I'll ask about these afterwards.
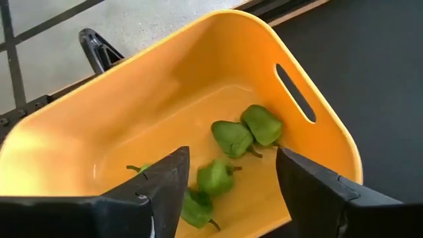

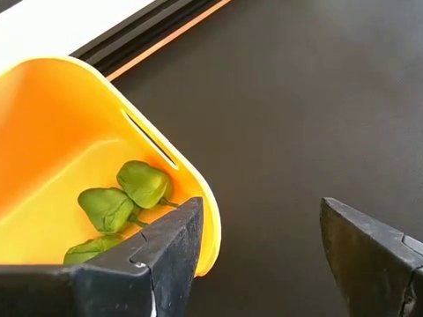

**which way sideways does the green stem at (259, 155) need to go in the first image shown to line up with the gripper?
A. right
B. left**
B.

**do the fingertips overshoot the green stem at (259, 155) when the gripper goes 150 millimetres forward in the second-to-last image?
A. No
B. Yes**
B.

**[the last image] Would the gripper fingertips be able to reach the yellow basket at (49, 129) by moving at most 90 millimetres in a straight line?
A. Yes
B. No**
B.

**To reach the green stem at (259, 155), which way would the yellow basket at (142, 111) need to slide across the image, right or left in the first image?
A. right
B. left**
A.

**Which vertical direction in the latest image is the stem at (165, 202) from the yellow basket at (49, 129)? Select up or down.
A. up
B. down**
B.

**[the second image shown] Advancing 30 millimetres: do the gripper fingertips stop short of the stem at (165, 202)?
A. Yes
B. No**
A.

